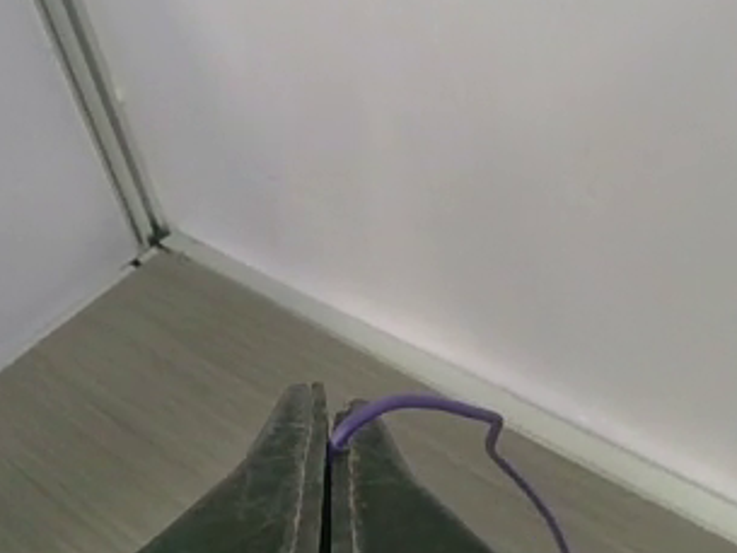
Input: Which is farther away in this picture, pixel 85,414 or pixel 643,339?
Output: pixel 85,414
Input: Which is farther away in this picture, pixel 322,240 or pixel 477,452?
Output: pixel 322,240
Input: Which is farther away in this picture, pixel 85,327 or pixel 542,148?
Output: pixel 85,327
